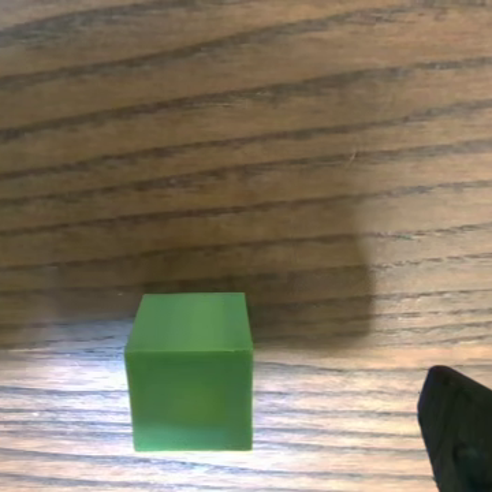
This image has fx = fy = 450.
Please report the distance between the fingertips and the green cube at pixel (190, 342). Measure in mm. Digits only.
13
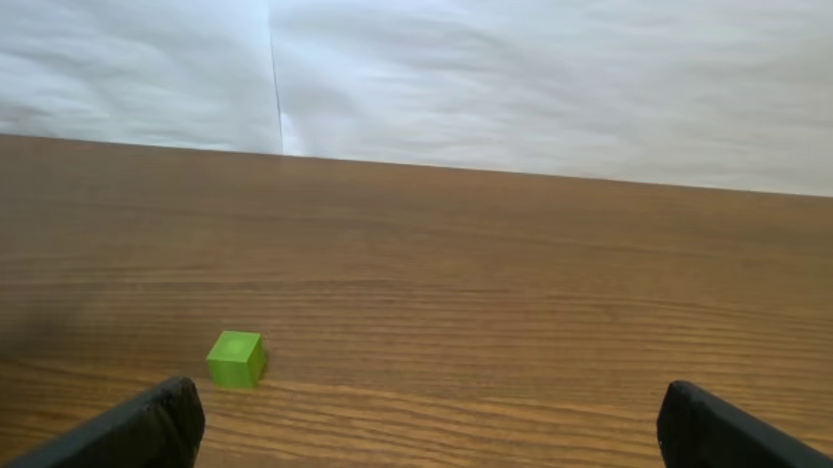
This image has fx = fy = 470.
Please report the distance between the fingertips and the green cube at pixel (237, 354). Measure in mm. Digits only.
241
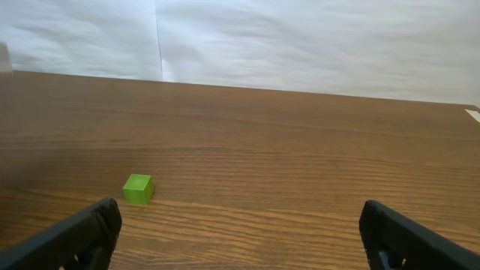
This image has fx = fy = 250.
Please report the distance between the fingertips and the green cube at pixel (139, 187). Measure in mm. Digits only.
239
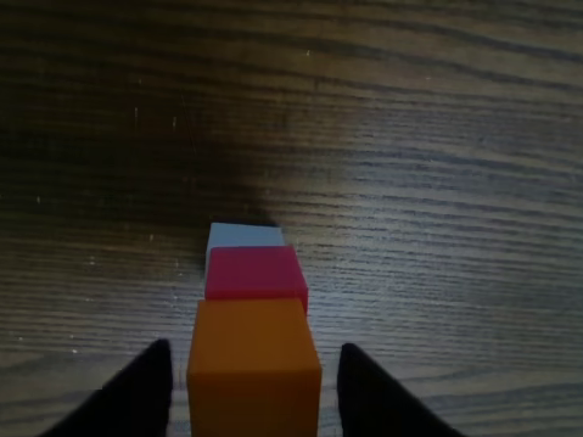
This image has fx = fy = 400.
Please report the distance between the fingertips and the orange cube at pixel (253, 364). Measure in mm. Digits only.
22
